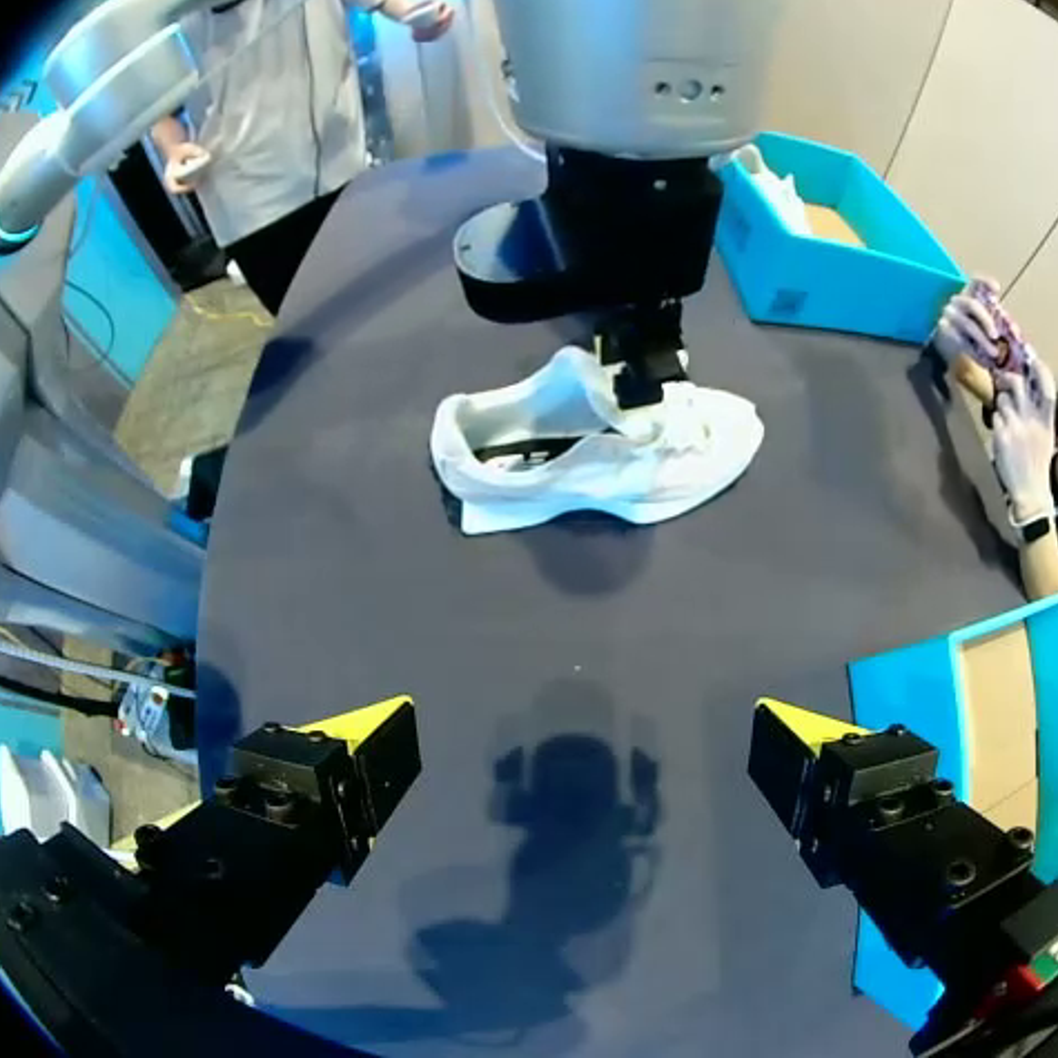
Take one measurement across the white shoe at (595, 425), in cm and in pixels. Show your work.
True size ≈ 12.5 cm
Edge pixels: (591, 355), (601, 511)
Apparent size = √((601 - 591)² + (511 - 355)²) = 156 px
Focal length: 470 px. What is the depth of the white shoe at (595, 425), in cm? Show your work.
Depth = focal length × true size / apparent size = 470 × 12.5 / 156 = 37.7 cm
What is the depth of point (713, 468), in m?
0.383
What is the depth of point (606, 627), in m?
0.383
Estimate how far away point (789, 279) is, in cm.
44.1
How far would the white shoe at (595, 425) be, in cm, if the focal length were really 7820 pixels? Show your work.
Depth = focal length × true size / apparent size = 7820 × 12.5 / 156 = 626.6 cm
